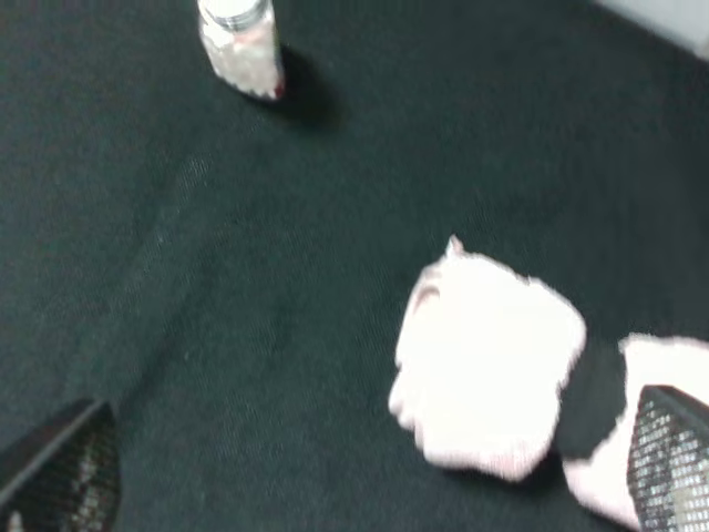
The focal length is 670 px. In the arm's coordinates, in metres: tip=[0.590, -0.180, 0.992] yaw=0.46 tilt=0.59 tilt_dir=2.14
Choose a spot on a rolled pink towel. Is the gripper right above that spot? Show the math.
Rolled pink towel: at (486, 367)
Going straight down, the gripper lands at: (379, 410)
Offset right in the picture ≈ 0.049 m
Offset up in the picture ≈ 0.019 m
Picture right, in the arm's axes = (cos(yaw), sin(yaw)) = (cos(0.46), sin(0.46)) = (0.896, 0.444)
Picture up, in the arm's axes = (-sin(yaw), cos(yaw)) = (-0.444, 0.896)
Move = offset right × picture right + offset up × picture up = 0.049 × (0.896, 0.444) + 0.019 × (-0.444, 0.896) = (0.035, 0.039) m
Goal = tip + move = (0.590, -0.180) + (0.035, 0.039) = (0.625, -0.141) m
Distance to move = √(0.035² + 0.039²) = 0.052 m
Lined up (within 0.02 m)? 0.052 ≥ 0.02, so no
